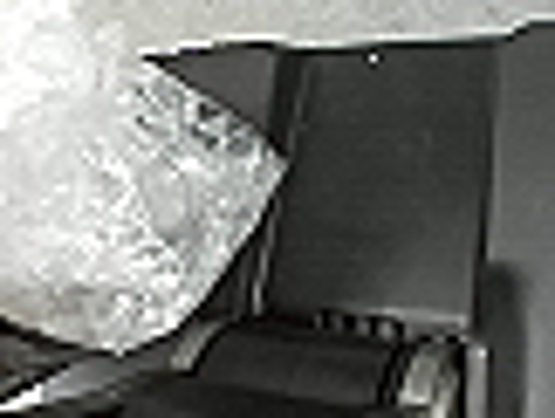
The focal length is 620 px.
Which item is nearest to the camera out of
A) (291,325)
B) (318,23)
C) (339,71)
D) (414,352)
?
(414,352)

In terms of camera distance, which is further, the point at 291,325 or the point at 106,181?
the point at 291,325

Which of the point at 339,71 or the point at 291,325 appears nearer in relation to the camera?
the point at 291,325

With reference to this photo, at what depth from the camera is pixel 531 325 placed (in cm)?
37.2

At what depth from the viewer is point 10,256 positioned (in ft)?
0.992

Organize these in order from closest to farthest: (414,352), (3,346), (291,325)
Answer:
(3,346) < (414,352) < (291,325)

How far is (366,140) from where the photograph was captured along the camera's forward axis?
51.6cm

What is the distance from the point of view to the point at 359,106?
1.736 feet

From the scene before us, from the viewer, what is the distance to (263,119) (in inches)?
20.92

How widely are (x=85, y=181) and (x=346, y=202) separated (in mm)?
252

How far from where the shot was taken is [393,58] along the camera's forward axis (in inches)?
20.68

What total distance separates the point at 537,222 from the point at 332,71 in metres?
0.245

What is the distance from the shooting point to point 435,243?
45.7 centimetres

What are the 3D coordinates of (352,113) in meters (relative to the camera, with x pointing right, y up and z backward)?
(0.066, 0.083, -0.530)

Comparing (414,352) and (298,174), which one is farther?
(298,174)

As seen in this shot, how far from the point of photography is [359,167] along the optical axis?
512mm

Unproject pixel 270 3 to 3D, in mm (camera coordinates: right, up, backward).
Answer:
(-8, 278, -837)

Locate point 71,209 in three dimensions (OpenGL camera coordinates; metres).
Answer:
(-0.092, 0.000, -0.302)

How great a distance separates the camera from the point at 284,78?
54.9 centimetres

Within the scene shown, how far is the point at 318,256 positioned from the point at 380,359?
0.154m

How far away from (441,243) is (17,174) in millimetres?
289

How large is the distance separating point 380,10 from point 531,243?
1.525 feet

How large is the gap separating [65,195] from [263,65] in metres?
0.289
